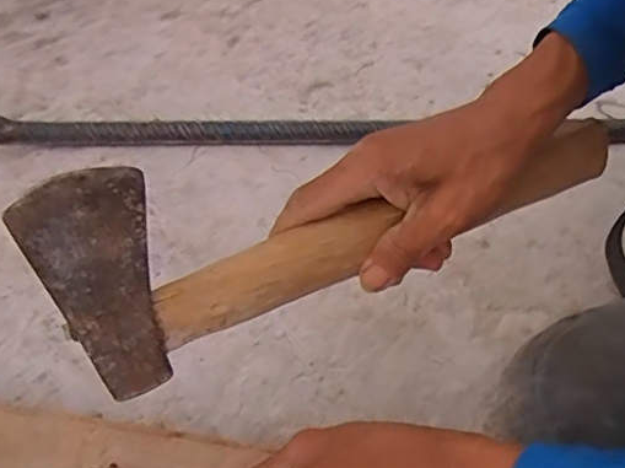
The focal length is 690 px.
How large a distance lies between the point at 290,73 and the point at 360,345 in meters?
0.314

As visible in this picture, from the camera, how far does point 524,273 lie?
0.516 metres

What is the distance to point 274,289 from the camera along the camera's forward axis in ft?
1.205

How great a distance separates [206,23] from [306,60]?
12.0 centimetres

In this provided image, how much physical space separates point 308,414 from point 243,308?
0.114m

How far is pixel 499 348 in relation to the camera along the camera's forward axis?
0.469m

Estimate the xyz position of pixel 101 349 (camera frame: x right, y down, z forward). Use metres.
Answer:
(-0.100, 0.055, 0.345)

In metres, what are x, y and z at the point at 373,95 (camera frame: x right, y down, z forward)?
(0.060, -0.135, 0.660)

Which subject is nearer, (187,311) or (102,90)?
(187,311)

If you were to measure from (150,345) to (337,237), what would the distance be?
0.110 meters

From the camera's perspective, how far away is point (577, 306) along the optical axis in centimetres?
49.5

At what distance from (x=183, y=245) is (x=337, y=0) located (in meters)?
0.374

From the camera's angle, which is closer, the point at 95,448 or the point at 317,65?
the point at 95,448

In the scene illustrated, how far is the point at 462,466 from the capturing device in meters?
0.312

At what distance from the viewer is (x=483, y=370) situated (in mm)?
460

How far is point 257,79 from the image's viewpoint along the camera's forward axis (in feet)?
2.195

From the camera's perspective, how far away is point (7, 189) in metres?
0.578

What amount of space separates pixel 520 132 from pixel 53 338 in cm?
33.6

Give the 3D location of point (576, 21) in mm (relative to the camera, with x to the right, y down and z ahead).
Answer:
(144, -116, 360)

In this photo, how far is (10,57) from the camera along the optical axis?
0.695 m

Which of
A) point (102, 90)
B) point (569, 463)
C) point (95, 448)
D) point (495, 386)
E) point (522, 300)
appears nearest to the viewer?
point (569, 463)

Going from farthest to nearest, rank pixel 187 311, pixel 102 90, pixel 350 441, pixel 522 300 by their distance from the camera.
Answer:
pixel 102 90
pixel 522 300
pixel 187 311
pixel 350 441

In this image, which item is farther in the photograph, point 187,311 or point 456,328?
point 456,328
